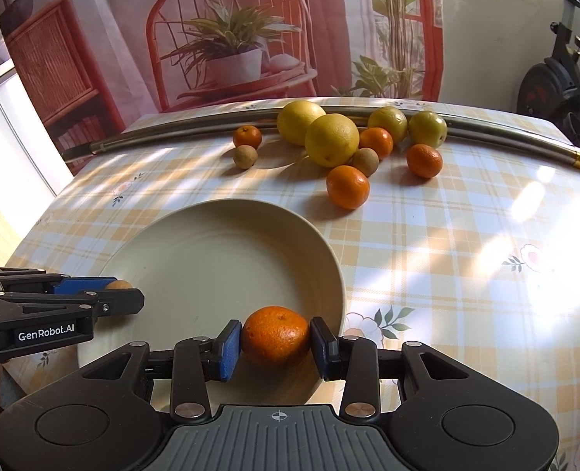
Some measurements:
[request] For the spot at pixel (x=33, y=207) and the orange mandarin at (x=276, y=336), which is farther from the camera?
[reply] Of the spot at pixel (x=33, y=207) and the orange mandarin at (x=276, y=336), the one sitting further away is the spot at pixel (x=33, y=207).
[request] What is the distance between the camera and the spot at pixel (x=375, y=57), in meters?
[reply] Seen from the camera, the spot at pixel (x=375, y=57) lies at a depth of 0.717 m.
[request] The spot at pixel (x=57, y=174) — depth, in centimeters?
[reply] The range from the camera to the spot at pixel (x=57, y=174) is 95.4 cm.
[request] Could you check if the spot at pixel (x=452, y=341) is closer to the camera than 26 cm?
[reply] yes
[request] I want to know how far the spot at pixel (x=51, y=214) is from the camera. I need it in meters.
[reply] The distance from the camera to the spot at pixel (x=51, y=214) is 0.352 m.
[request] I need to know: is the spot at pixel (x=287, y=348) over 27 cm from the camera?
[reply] no
